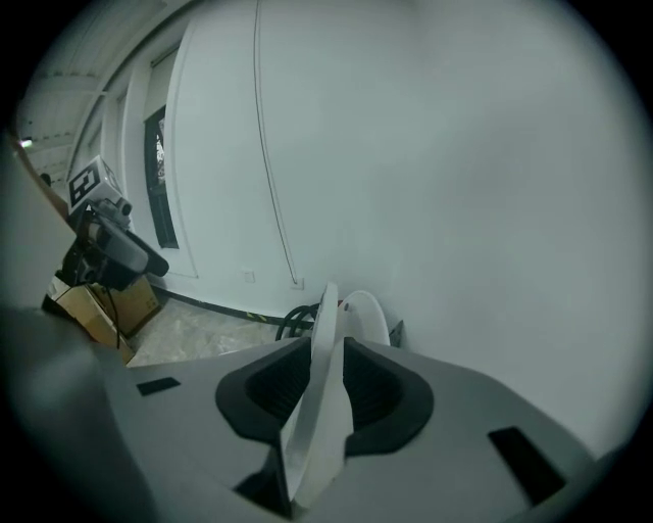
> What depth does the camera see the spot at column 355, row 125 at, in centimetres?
About 56.1 centimetres.
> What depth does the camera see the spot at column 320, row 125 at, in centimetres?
About 57.4 centimetres.
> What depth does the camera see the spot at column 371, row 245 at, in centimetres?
About 79.9 centimetres.
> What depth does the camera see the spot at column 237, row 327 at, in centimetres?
About 104.4 centimetres.
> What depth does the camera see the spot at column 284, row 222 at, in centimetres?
About 79.1 centimetres.
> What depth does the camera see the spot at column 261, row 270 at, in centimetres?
About 93.3 centimetres.
